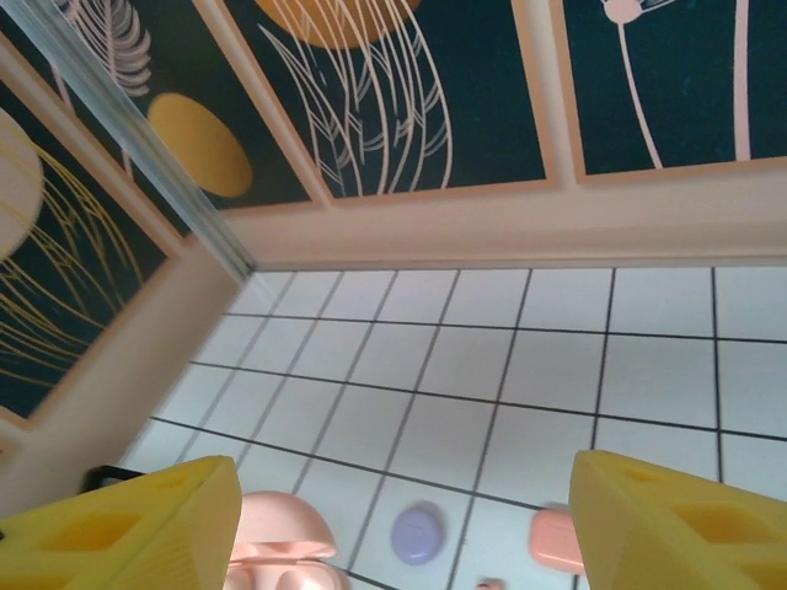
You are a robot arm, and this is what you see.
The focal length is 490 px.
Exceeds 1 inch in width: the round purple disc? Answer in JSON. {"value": true}
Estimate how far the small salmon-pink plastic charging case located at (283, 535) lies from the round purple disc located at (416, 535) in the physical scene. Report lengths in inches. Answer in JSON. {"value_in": 13.2}
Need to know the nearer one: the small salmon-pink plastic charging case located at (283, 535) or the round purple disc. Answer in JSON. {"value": "small salmon-pink plastic charging case"}
